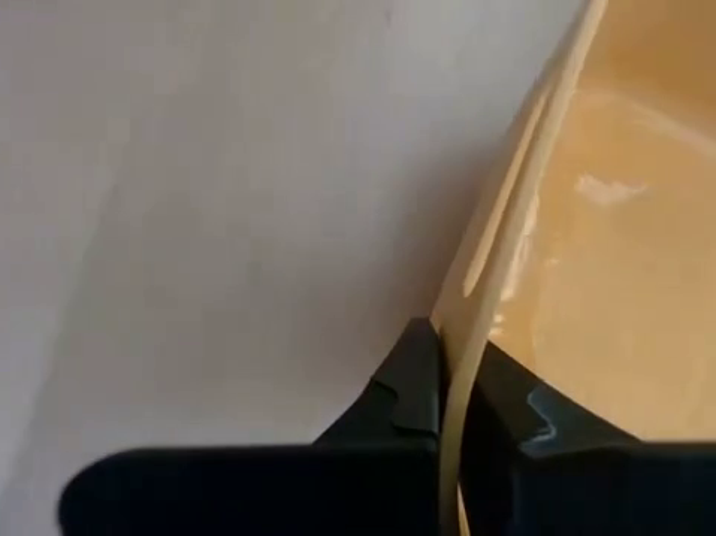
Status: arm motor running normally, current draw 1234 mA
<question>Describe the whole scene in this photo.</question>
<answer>A close-up view shows black gripper jaws at the bottom, closed around the thin edge of a shiny yellow-orange container. The container fills the right side, and a plain, pale greyish surface fills the left.</answer>
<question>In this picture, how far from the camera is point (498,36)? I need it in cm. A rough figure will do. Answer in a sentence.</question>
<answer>From the viewpoint of this photo, point (498,36) is 17cm away.</answer>
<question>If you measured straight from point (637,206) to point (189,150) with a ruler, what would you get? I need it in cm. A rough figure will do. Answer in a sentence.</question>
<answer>Measured point to point, point (637,206) and point (189,150) are 15cm apart.</answer>
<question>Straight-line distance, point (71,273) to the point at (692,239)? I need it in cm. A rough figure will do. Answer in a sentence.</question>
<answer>A string stretched from point (71,273) to the point at (692,239) would measure 20cm.</answer>
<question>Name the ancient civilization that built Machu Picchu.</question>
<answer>The Inca</answer>
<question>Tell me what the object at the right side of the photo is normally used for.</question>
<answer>It looks like an open container, which is normally used for holding or storing things.</answer>
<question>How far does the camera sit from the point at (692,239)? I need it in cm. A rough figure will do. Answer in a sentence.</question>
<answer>The estimated depth of the point at (692,239) from the camera is 16cm.</answer>
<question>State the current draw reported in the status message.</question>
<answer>The reported current draw is 1234 mA.</answer>
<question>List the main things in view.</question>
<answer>Black gripper jaws, a yellow-orange container, a pale surface</answer>
